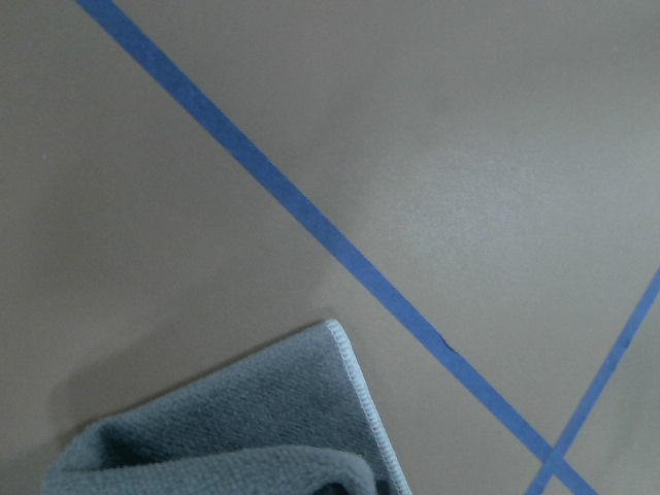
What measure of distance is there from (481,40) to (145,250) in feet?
0.651

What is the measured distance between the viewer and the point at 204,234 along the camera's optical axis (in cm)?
20.1

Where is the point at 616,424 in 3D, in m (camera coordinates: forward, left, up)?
(0.288, -0.173, -0.106)

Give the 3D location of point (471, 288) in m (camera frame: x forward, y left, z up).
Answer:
(0.250, -0.074, -0.020)

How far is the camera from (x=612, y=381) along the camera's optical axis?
287mm

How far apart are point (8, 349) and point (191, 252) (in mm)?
74

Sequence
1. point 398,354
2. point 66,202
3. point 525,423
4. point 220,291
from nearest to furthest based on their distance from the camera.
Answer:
point 66,202 < point 220,291 < point 398,354 < point 525,423

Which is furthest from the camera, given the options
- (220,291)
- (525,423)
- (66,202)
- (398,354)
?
(525,423)

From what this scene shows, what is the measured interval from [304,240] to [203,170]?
0.175 ft

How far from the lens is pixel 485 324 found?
0.253 m

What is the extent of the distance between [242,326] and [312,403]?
4.6 centimetres

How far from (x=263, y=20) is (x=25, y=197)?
0.399 ft

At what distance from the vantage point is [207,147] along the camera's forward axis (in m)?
0.201

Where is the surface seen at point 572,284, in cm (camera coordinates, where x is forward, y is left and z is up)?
(27.5, -14.0, -2.0)

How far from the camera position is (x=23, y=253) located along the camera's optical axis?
6.97 inches

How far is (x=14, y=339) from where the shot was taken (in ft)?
0.578

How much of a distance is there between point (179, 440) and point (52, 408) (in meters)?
0.049

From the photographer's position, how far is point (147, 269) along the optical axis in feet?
0.633

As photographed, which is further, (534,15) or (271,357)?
(534,15)

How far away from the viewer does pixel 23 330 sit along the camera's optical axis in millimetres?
177

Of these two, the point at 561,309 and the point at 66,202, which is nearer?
the point at 66,202

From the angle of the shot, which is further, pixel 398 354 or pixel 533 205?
pixel 533 205

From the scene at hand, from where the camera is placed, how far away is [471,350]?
0.250 m
